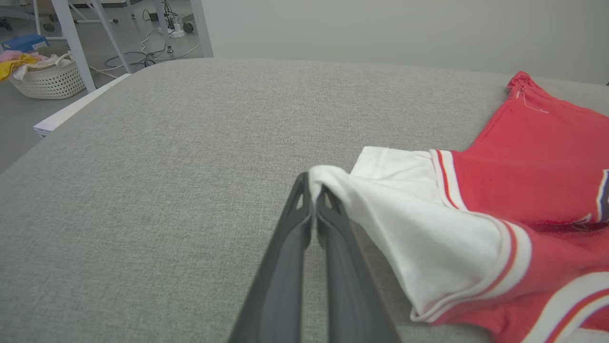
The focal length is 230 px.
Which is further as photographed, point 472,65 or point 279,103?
point 472,65

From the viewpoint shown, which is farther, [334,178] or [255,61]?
[255,61]

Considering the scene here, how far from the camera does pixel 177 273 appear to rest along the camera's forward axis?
150 millimetres

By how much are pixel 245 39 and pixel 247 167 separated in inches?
21.64

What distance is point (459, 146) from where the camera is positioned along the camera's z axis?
8.97 inches

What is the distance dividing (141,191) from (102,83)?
1337mm

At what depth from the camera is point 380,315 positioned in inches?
2.05

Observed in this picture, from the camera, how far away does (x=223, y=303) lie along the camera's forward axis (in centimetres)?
14.0

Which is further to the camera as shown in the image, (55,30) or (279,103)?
(55,30)

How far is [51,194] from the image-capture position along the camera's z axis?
191 mm

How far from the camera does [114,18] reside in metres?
2.03

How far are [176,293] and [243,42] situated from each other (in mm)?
645

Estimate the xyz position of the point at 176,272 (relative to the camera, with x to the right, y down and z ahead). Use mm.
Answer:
(-84, 73, 150)

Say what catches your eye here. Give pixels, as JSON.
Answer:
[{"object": "sleeve cloth", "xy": [404, 229]}, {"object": "laundry basket", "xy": [45, 78]}]

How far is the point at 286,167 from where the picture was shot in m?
0.21

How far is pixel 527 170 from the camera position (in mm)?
194

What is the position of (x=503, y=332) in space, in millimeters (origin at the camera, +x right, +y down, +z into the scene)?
(112, 96, 124)

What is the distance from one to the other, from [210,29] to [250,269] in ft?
2.20
